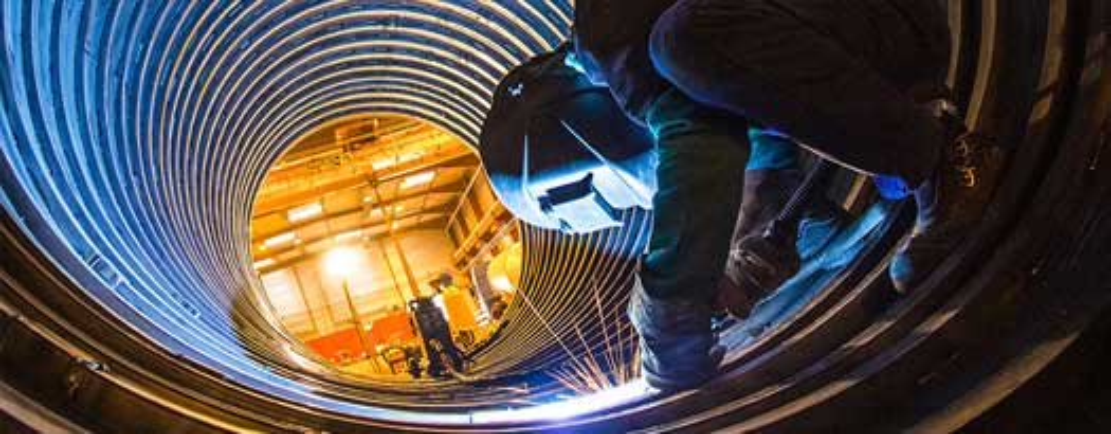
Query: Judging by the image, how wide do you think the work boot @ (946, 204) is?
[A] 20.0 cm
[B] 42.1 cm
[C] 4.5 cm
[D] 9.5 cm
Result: D
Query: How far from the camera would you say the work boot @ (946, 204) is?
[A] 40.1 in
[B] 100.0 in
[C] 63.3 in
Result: C
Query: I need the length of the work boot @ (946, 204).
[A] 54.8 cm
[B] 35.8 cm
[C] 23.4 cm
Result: C
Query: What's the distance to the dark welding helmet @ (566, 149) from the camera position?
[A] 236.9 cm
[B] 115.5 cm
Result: A
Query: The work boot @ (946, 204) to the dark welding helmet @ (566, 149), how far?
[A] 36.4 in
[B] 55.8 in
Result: A
